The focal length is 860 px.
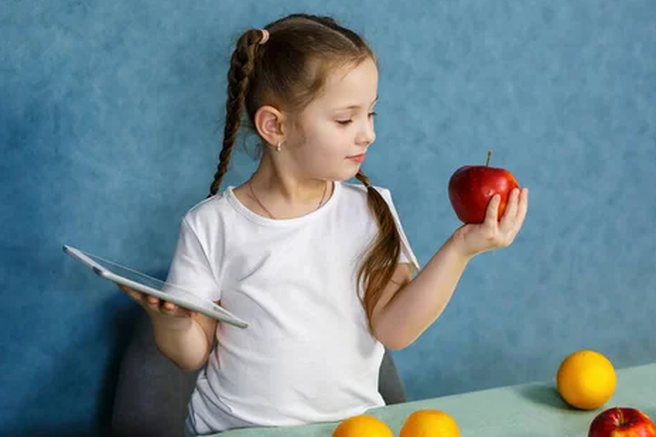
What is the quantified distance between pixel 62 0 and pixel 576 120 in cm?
132

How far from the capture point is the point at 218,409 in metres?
1.51

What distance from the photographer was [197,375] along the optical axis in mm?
1757

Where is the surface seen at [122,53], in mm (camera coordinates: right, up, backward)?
(-422, 339, -1777)

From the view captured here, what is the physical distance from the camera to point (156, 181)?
1.85 metres

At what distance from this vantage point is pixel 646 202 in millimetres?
2441

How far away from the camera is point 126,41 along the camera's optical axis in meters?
1.78

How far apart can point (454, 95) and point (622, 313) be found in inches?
34.1

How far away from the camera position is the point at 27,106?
1726mm

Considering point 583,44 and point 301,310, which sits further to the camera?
point 583,44

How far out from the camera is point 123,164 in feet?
5.96

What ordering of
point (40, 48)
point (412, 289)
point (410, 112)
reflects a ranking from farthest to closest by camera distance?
point (410, 112), point (40, 48), point (412, 289)

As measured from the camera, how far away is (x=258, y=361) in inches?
58.0

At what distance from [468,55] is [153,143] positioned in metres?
0.81

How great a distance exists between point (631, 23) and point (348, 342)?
1340 millimetres

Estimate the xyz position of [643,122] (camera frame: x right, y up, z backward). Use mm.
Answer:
(864, 263, -2385)

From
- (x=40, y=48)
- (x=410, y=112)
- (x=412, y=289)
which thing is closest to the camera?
(x=412, y=289)

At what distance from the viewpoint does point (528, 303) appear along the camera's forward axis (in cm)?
234

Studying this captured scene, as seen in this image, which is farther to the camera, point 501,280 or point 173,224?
point 501,280

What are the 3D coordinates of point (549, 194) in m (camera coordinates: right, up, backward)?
(0.58, 0.06, -2.29)

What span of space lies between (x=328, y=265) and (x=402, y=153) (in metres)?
0.66

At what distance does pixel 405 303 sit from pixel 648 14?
1356mm

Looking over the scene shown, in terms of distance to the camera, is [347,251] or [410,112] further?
[410,112]
